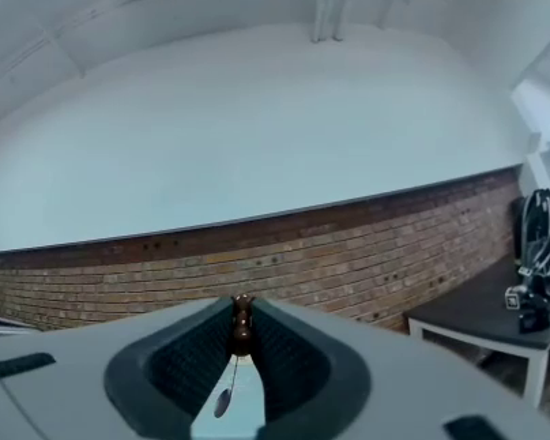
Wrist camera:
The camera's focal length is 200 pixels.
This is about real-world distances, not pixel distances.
Say how far the spot at (94, 97) is from the spot at (139, 237).
Answer: 48.6 in
Which is at less depth: the spot at (139, 237) or the spot at (391, 196)?
Answer: The spot at (139, 237)
how far is it the spot at (391, 196) to the spot at (356, 81)
Answer: 32.2 in
What's the z-distance of the spot at (349, 273) from the camera?
Answer: 42.9 in
depth from camera for the spot at (75, 75)
Answer: 42.5 in
Measure the spot at (376, 308) to the spot at (349, 273), straight line.
Answer: 10.0 in
Distance of the spot at (376, 308) from camera < 97 in? Reply YES or NO.
Answer: YES
